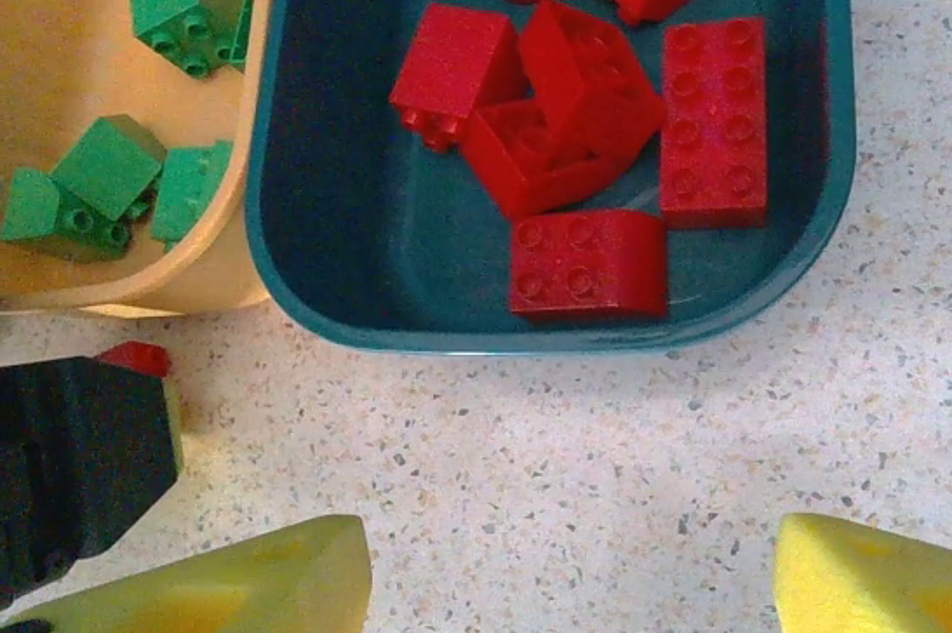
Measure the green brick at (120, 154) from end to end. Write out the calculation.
Physical size ≈ 3.8 cm
Edges: (83, 201), (142, 128)
Apparent size = √((142 − 83)² + (201 − 128)²) = 94 px
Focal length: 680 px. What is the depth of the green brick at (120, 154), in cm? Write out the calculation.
Depth = focal length × physical size ÷ apparent size = 680 × 3.8 ÷ 94 = 27.5 cm
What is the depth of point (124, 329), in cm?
28.3
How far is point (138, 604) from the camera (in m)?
0.068
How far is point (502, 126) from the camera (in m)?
0.218
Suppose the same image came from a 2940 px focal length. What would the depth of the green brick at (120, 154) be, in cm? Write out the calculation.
Depth = focal length × physical size ÷ apparent size = 2940 × 3.8 ÷ 94 = 118.9 cm
